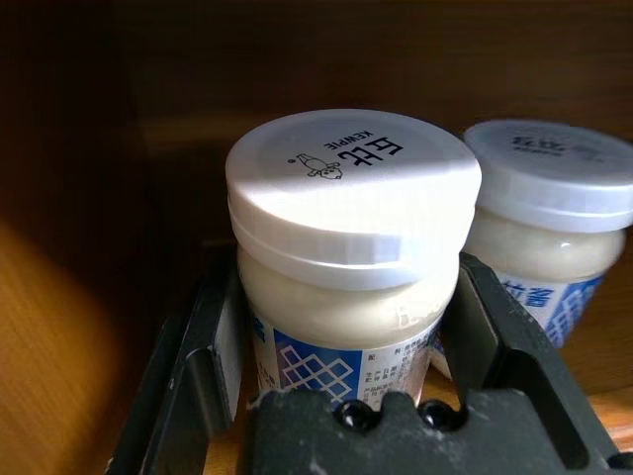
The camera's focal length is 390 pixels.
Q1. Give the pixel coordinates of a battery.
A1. can't see any battery

Q2. What depth does the camera see point column 340, row 416 at, in mm? Number only.
A2. 62

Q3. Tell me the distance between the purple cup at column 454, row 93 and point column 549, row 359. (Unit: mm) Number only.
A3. no purple cup in view

